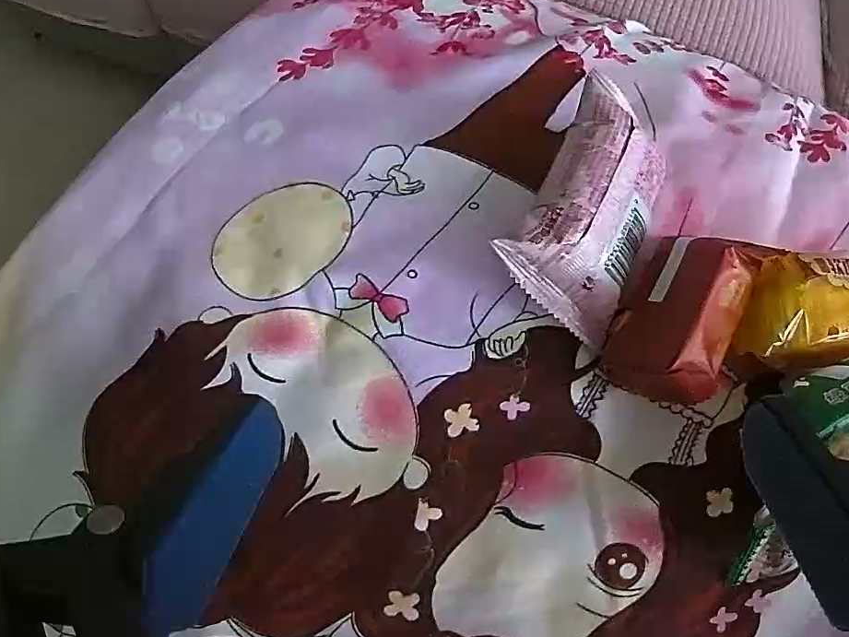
The pink packet at (x=588, y=201) narrower than 0.1 m?
A. Yes
B. No
A
Which horizontal direction should the pink packet at (x=588, y=201) be moved so that it is in the centre of the image, not off to one side?
A. right
B. left
B
Please say whether the pink cartoon cloth at (x=325, y=307) appears left or right of the pink packet at (x=588, y=201) in the photo.
A. right
B. left
B
Taking the yellow packet at (x=831, y=312) as the reference point, is the pink cartoon cloth at (x=325, y=307) to the right or to the left in the picture?
A. left
B. right
A
As the camera sees it, how much left or right, up or down, and forward or back does the pink packet at (x=588, y=201) need to travel to get to the orange-red packet at (x=680, y=320)?
A. left by 0.032 m, up by 0.044 m and back by 0.017 m
B. right by 0.032 m, down by 0.044 m and back by 0.017 m
C. right by 0.032 m, up by 0.044 m and back by 0.017 m
D. left by 0.032 m, down by 0.044 m and back by 0.017 m
B
